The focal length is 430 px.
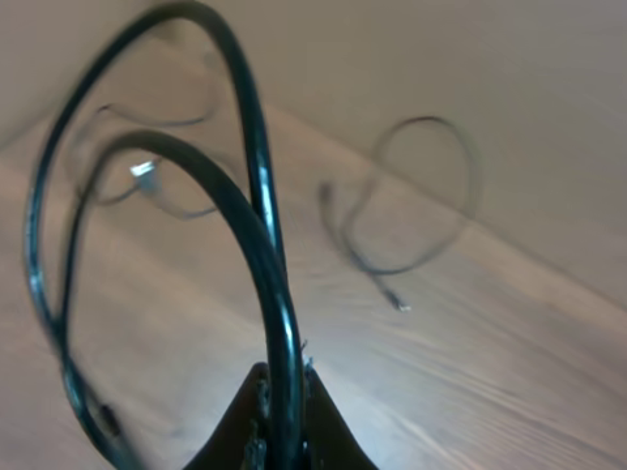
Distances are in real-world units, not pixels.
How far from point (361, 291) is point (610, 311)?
0.452 meters

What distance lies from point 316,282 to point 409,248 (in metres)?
0.175

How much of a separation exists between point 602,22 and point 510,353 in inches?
17.85

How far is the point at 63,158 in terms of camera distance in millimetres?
626

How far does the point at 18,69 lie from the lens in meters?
0.577

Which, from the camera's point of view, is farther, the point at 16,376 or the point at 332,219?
the point at 332,219

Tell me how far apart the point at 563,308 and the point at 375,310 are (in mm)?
338

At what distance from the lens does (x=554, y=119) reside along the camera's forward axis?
0.590 meters

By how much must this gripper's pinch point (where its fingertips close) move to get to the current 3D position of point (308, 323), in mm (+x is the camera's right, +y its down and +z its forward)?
(-1, 91, 510)

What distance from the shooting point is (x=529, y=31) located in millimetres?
529

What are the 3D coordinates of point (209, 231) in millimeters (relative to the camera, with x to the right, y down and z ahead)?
(-157, -5, 631)

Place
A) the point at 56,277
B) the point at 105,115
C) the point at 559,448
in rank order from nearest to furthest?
1. the point at 56,277
2. the point at 559,448
3. the point at 105,115

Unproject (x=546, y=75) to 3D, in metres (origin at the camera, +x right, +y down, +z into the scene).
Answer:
(0.296, -0.204, 0.554)

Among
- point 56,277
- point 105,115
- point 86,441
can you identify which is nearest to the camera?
point 86,441

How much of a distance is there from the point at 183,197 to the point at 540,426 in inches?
24.47

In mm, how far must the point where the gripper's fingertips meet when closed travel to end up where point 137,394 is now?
489

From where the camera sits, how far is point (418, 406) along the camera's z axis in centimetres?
58.9

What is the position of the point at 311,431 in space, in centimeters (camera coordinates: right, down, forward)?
(0.0, 3.1, 6.6)

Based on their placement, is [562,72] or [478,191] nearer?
[562,72]

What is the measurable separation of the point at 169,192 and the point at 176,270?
13.2 cm

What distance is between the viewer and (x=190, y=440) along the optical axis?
0.498 metres

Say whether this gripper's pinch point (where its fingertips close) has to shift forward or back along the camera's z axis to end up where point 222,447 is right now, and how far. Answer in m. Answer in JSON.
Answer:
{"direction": "back", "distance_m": 0.037}

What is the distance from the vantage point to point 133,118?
691 mm

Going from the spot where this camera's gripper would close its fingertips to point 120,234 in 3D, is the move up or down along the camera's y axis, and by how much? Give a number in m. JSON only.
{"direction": "up", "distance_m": 0.035}

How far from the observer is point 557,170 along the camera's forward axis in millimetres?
640

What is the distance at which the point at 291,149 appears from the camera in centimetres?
74.3

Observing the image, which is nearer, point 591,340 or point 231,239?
point 231,239
